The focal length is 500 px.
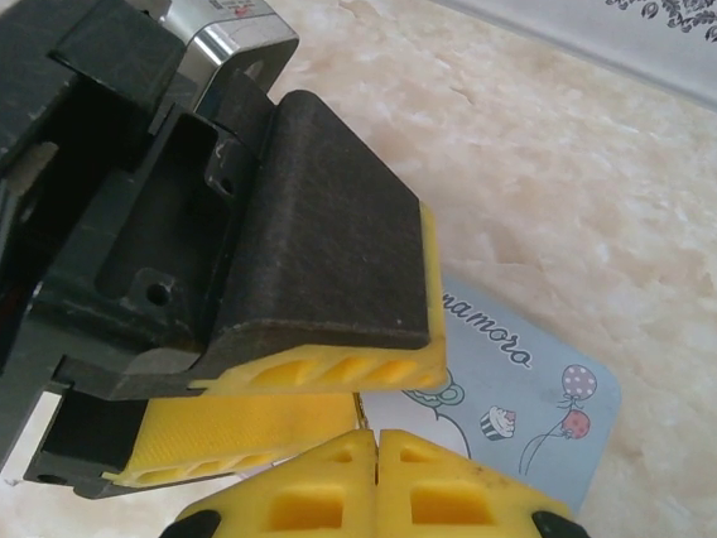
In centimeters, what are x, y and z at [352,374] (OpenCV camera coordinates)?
(-0.1, 1.8, 8.7)

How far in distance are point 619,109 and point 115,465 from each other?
47.4 cm

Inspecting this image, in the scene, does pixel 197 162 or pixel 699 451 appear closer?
pixel 197 162

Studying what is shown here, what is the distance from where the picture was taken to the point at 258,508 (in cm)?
6.6

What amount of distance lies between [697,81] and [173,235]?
554 mm

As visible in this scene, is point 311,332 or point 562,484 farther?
point 562,484

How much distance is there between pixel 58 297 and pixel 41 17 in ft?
0.113

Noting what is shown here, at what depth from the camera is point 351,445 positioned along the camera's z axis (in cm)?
8.4

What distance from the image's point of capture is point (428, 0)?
1.671 ft

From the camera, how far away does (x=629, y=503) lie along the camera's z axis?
10.41 inches

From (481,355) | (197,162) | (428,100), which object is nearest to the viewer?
(197,162)

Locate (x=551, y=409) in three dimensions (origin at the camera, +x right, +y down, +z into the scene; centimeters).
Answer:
(8.4, 6.2, 21.4)

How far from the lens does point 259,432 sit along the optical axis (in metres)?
0.126

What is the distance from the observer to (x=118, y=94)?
0.205 ft

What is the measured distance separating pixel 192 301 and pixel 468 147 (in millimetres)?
367

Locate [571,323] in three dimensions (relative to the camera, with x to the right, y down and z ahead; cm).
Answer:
(14.0, 3.6, 32.1)

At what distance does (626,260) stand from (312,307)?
34.4cm

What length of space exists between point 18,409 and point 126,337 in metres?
0.028

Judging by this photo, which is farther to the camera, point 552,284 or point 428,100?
point 428,100

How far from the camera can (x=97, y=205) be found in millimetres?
64

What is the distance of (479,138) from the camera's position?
1.334 feet

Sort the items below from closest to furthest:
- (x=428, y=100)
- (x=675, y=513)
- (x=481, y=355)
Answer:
(x=481, y=355)
(x=675, y=513)
(x=428, y=100)

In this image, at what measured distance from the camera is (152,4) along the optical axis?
8.5cm
